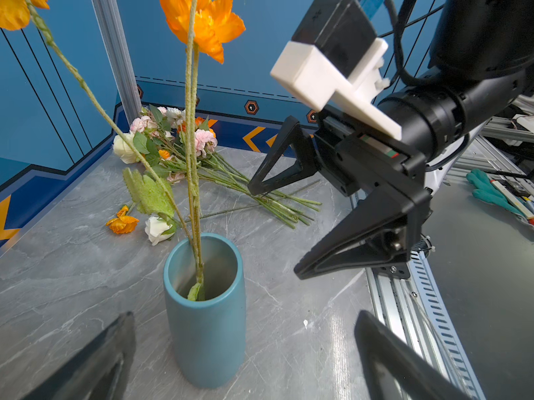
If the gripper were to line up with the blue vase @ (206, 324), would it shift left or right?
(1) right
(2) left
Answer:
2
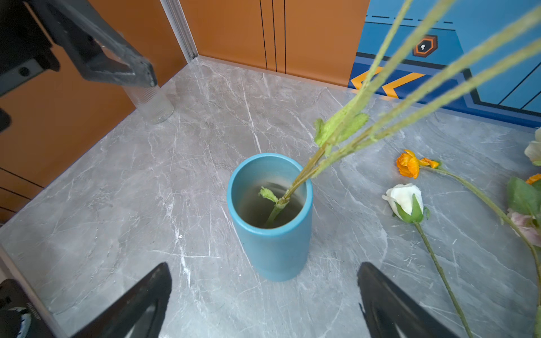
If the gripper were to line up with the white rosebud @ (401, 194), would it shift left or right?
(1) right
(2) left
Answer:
1
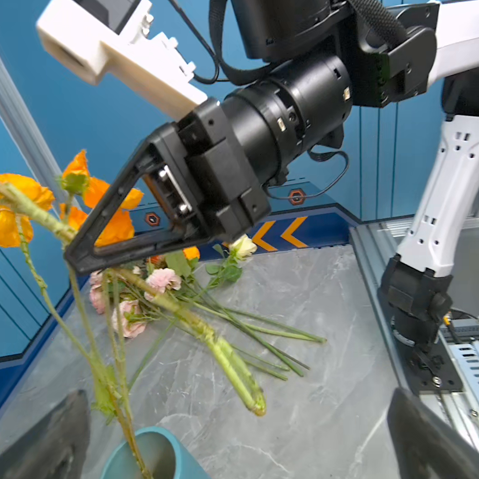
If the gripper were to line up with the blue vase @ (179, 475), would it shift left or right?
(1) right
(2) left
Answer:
2
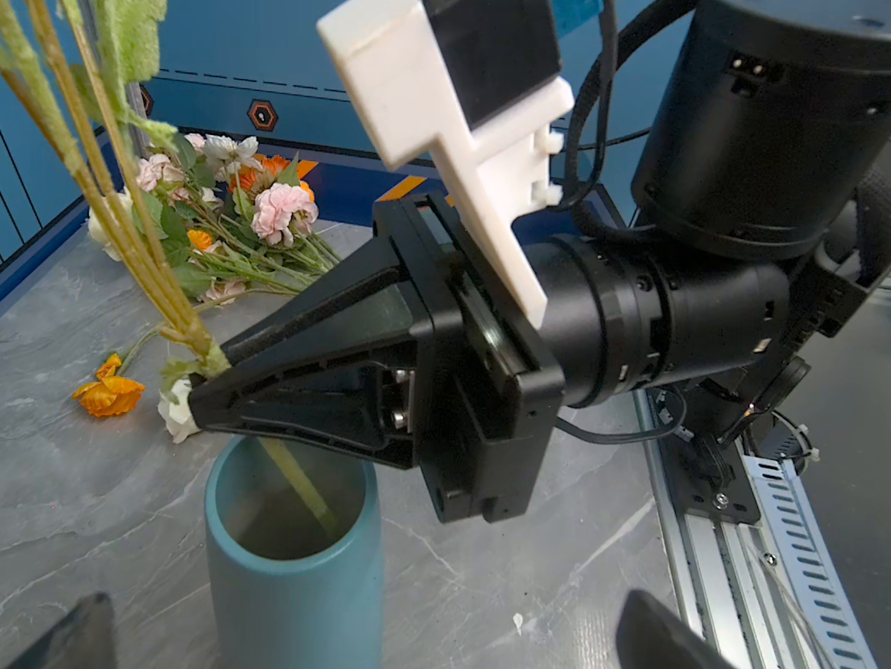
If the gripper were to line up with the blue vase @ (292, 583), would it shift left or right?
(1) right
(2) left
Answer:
2
